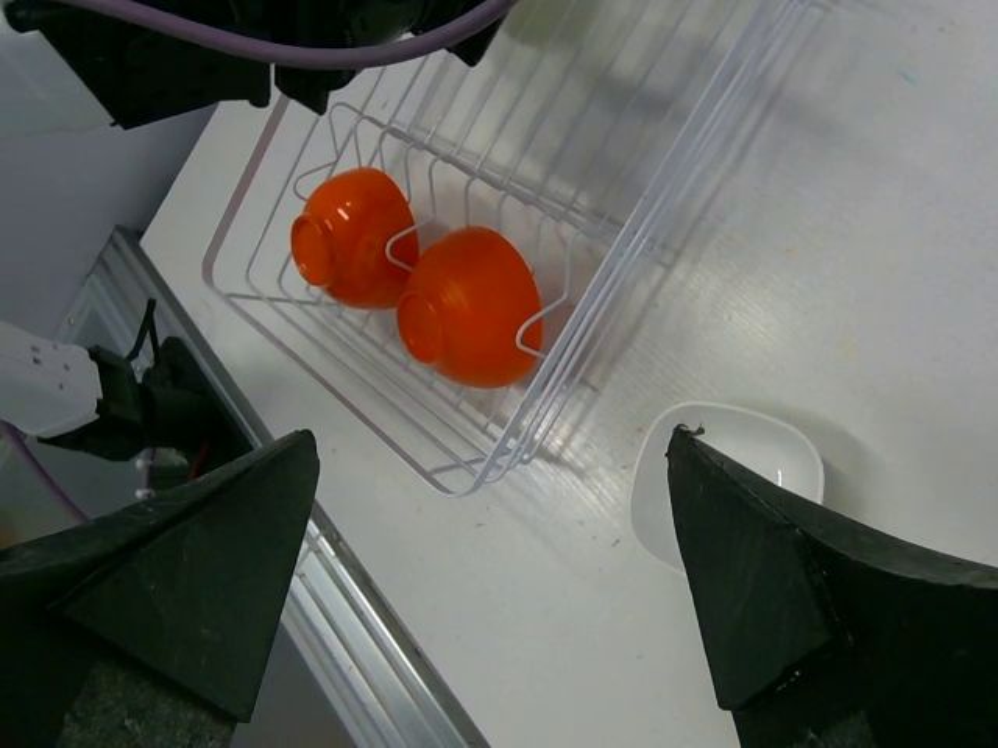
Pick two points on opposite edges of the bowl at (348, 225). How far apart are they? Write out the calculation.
Actual size: about 9.4 cm
Edge pixels: (326, 292), (393, 183)
Apparent size = sqrt((393 - 326)^2 + (292 - 183)^2) = 128 px
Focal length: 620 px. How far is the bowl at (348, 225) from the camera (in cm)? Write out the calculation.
Distance from the camera = focal length * actual size / apparent size = 620 * 9.4 / 128 = 45.5 cm
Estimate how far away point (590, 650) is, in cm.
42.3
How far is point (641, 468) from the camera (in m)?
0.387
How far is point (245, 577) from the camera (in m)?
0.110
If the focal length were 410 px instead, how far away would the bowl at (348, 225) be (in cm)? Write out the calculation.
Distance from the camera = focal length * actual size / apparent size = 410 * 9.4 / 128 = 30.1 cm
